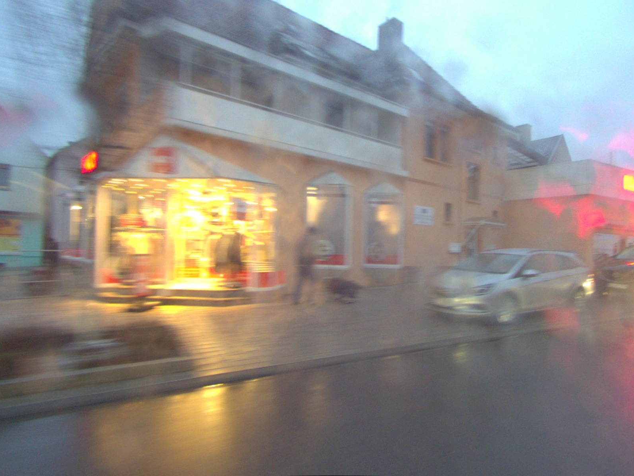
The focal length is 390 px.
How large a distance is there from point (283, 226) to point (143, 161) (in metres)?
3.90

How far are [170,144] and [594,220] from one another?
1719 centimetres

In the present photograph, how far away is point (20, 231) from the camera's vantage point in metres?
24.1

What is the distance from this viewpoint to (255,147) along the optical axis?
10.7 metres

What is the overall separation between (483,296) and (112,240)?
8959 mm

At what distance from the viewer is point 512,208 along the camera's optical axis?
733 inches

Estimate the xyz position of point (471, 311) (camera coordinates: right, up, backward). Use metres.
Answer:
(3.02, -1.37, -7.45)

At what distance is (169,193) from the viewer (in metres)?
11.2

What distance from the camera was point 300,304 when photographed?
30.7 feet

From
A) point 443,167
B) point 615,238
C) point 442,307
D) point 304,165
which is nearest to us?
point 442,307

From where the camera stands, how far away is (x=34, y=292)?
36.1ft

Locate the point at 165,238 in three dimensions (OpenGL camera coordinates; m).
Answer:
(-3.55, 0.00, -9.34)

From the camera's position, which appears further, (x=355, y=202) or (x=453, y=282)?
(x=355, y=202)

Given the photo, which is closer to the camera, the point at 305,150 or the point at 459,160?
the point at 305,150

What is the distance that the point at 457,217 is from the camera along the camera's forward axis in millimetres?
16685

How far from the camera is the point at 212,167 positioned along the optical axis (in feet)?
30.0

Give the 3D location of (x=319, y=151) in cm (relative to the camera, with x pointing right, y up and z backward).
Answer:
(10, 250, -1179)

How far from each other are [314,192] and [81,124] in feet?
23.8

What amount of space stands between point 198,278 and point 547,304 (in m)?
9.11

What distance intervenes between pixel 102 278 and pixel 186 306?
2.90 meters

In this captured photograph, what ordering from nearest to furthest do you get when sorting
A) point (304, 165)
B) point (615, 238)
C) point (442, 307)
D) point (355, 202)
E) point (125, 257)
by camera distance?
point (442, 307)
point (125, 257)
point (304, 165)
point (355, 202)
point (615, 238)

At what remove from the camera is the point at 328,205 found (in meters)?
11.6

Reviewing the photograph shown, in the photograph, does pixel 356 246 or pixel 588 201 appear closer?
pixel 356 246
